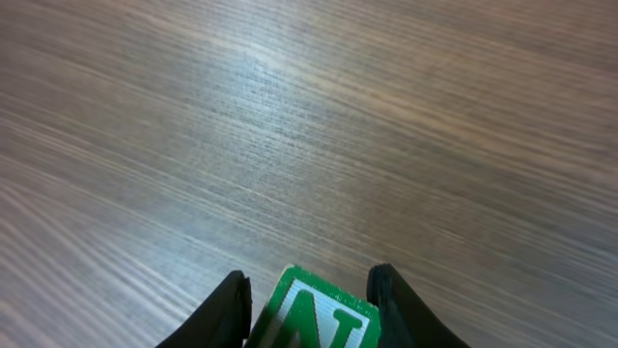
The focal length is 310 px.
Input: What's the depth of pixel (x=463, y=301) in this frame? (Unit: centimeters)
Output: 13.8
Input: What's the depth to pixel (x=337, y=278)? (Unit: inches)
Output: 5.9
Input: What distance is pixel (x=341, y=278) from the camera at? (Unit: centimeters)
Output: 15.1
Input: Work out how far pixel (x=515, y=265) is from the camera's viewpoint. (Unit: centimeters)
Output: 13.3
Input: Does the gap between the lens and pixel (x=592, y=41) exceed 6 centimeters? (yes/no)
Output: yes
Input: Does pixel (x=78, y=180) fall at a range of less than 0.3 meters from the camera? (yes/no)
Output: yes
